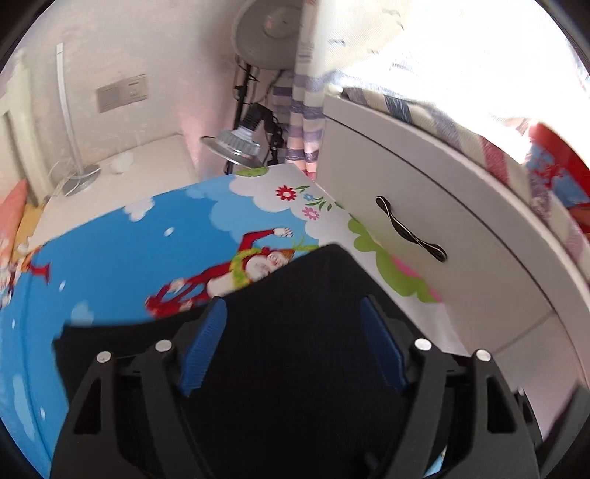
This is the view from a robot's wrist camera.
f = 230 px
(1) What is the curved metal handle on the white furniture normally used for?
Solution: Pulling it open
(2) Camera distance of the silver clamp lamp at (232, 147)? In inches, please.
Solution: 19.4 in
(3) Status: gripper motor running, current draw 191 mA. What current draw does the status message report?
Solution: 191 mA
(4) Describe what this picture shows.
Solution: A black gripper reaches toward a dark piece of cloth lying on a colourful cartoon-printed surface, with a white drawer unit and lamps nearby.
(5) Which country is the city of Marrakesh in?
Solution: Marrakesh is in Morocco.
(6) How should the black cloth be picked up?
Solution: Pinch a loose fold or edge of the fabric gently and lift it slowly.
